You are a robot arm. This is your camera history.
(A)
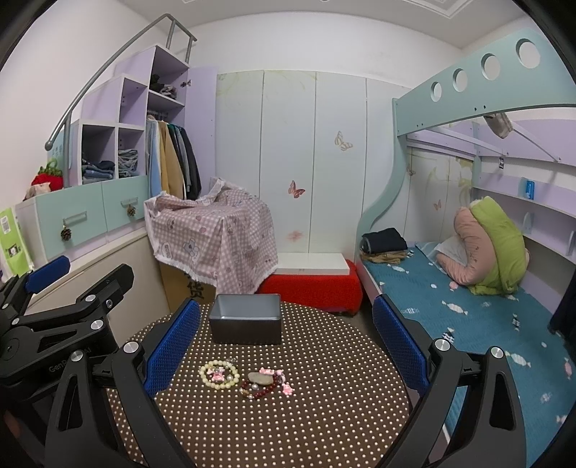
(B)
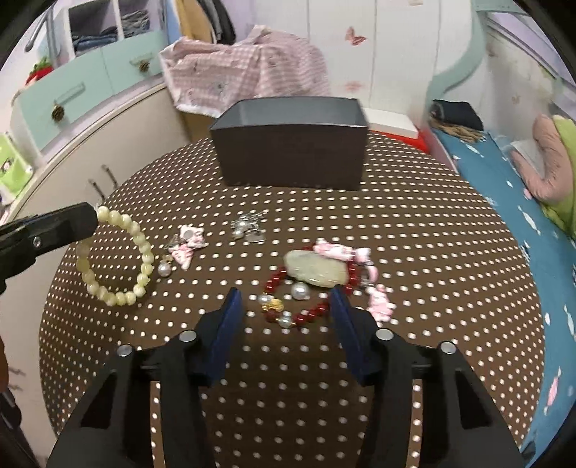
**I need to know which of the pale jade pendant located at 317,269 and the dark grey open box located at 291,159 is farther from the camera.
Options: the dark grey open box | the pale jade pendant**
the dark grey open box

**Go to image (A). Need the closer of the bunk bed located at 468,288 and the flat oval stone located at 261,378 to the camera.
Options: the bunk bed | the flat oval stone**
the flat oval stone

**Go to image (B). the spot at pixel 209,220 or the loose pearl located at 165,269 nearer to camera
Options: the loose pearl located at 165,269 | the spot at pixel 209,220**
the loose pearl located at 165,269

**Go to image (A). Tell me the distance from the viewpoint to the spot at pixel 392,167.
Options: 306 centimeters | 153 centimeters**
153 centimeters

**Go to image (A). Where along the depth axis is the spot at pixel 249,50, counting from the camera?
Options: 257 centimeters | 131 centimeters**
131 centimeters

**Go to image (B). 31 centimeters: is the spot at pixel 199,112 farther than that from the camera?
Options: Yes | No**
Yes

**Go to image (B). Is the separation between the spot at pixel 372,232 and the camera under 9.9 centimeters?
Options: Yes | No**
No

